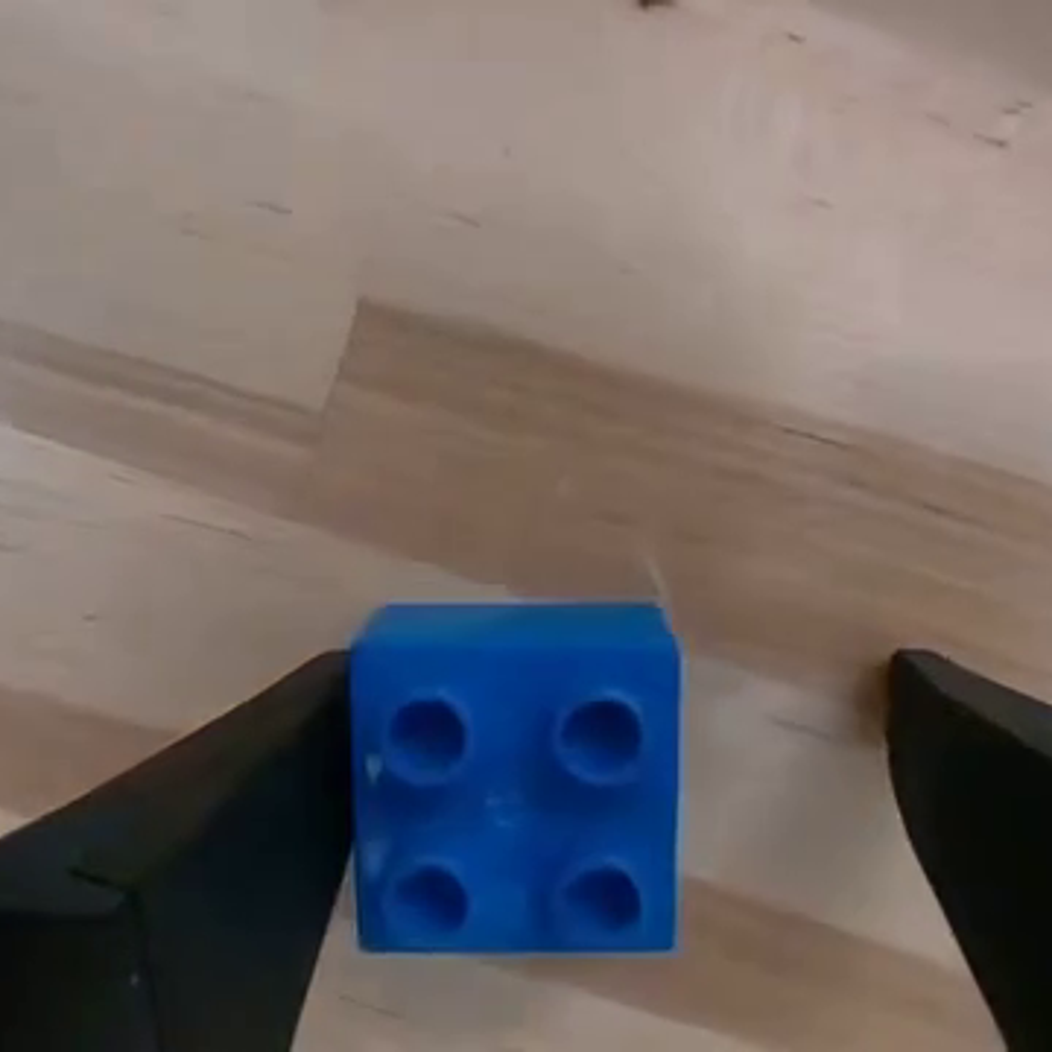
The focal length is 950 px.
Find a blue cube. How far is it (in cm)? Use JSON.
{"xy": [515, 696], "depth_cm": 8.5}
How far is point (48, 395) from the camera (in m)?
0.102
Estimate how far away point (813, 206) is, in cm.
10.0
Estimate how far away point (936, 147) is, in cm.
9.9
